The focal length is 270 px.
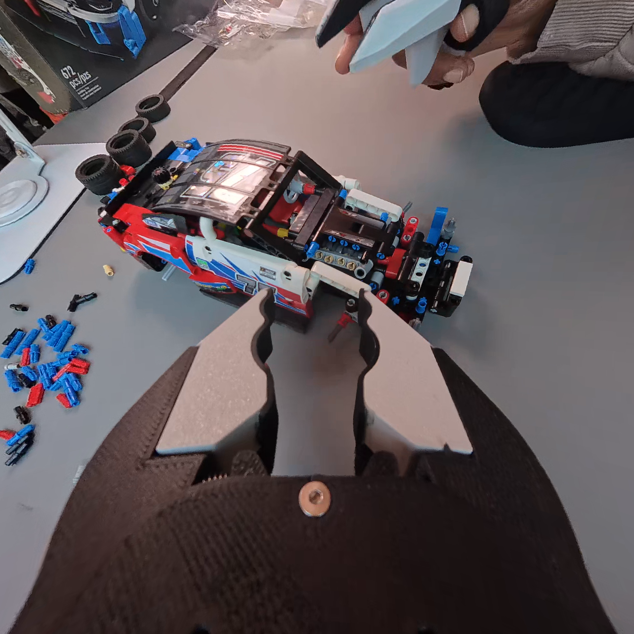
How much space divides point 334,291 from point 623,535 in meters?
0.193

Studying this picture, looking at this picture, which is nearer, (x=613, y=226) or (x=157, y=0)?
(x=613, y=226)

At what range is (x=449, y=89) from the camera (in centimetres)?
29.1

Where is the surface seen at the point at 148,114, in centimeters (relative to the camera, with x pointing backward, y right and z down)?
(-35.5, -22.5, -27.1)

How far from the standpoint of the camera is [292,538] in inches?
1.78

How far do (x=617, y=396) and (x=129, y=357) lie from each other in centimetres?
32.0

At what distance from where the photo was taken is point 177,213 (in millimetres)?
178

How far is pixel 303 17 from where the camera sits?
1.264ft

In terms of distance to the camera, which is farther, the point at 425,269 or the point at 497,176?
the point at 497,176

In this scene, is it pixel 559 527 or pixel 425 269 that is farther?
pixel 425 269

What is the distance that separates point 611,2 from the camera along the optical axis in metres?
0.187

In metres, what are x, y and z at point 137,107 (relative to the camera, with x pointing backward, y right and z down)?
(-0.361, -0.244, -0.285)

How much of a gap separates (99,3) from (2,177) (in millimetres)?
278

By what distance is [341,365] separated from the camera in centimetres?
18.0

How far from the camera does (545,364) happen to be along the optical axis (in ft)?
0.526

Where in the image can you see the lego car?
(240, 240)

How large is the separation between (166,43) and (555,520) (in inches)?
27.73

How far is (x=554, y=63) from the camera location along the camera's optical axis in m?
0.245
